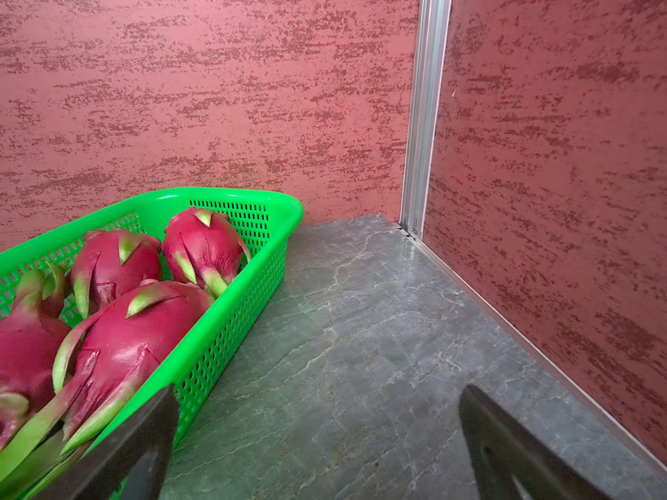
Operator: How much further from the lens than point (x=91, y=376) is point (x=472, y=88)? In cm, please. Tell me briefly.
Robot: By about 20.0 cm.
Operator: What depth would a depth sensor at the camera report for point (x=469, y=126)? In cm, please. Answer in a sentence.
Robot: That's 39.6 cm.
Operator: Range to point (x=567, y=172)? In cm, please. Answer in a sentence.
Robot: I'd estimate 28.3 cm.
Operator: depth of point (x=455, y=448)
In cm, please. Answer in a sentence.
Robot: The depth is 21.1 cm.
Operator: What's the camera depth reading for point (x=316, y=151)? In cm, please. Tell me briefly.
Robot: 46.2 cm from the camera.
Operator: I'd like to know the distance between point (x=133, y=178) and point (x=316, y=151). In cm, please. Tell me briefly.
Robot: Roughly 28.4 cm in a straight line.
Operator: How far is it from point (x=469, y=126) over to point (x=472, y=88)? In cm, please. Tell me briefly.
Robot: About 4.3 cm.
